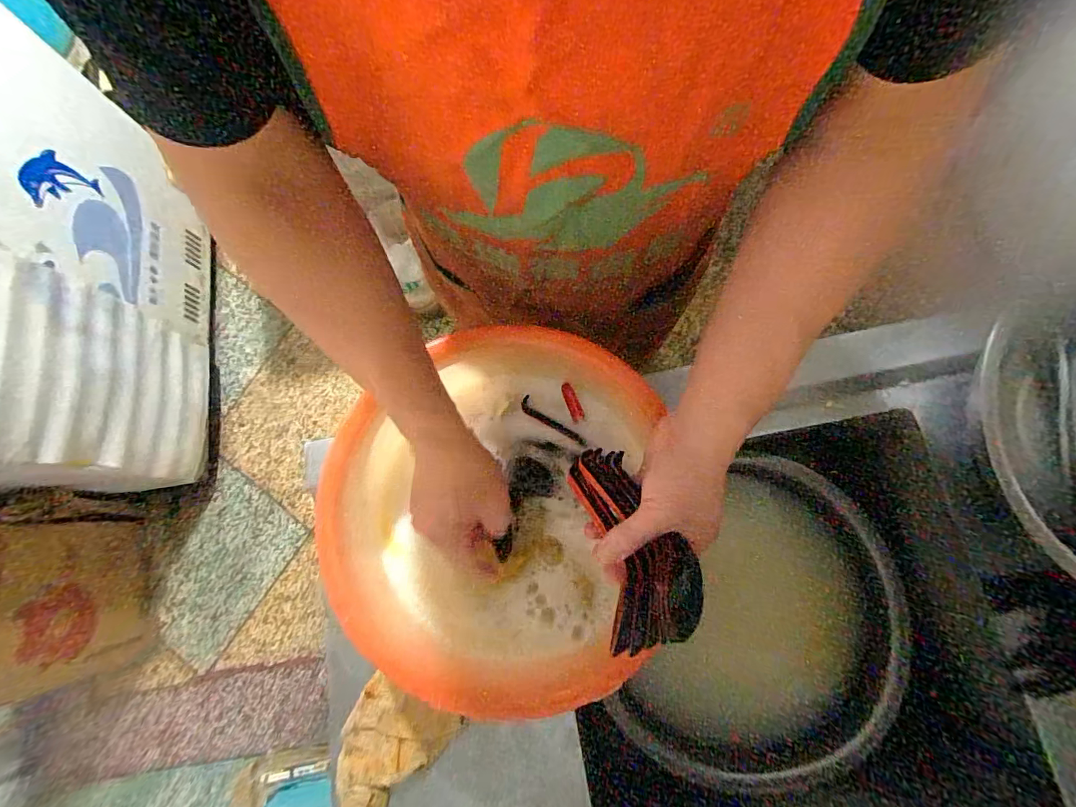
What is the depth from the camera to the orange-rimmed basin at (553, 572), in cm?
45.7
